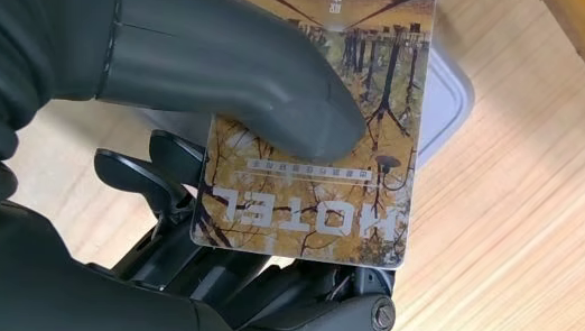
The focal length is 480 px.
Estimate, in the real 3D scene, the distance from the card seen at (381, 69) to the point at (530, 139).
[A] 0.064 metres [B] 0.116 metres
B
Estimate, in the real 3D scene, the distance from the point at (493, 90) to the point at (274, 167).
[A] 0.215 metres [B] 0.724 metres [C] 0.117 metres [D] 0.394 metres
C
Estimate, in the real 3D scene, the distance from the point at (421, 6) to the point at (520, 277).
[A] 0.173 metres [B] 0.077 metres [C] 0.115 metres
A
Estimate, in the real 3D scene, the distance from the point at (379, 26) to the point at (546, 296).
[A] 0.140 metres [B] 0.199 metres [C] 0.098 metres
B
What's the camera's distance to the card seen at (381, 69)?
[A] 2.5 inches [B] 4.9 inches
B
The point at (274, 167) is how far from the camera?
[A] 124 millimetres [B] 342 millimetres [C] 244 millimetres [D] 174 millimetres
A
